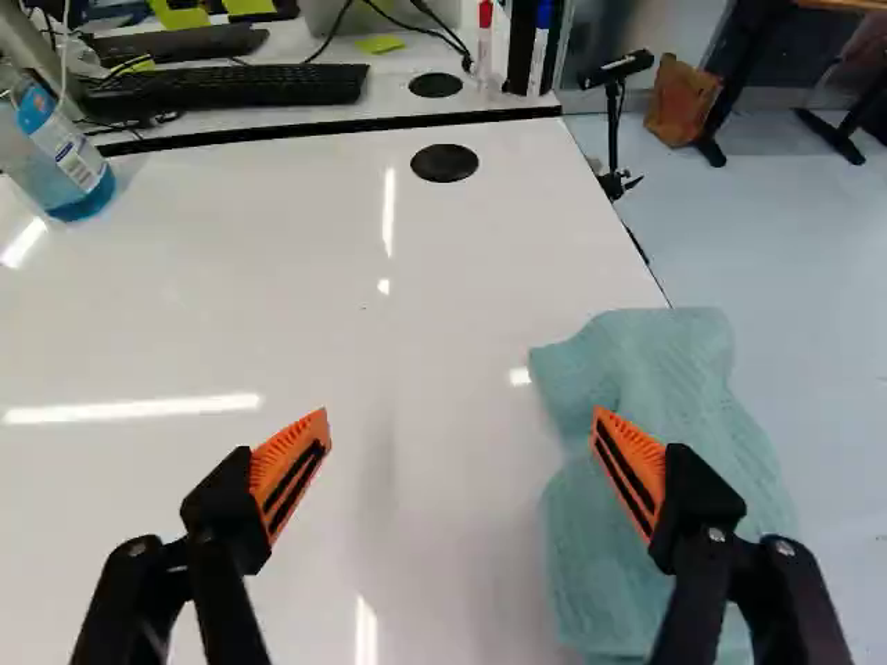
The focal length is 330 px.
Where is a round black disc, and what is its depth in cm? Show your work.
Position in the image: (445, 162)
Edge pixels: (410, 163), (478, 163)
Size in pixels = 478 - 410 = 68 px
Real size ≈ 9.0 cm
Distance = focal length · real size / size in pixels = 330 · 9.0 / 68 = 43.7 cm
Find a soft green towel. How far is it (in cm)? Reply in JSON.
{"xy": [654, 366], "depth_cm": 22.3}
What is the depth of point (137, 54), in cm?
55.6
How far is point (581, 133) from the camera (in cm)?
188.8
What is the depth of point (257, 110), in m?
0.489
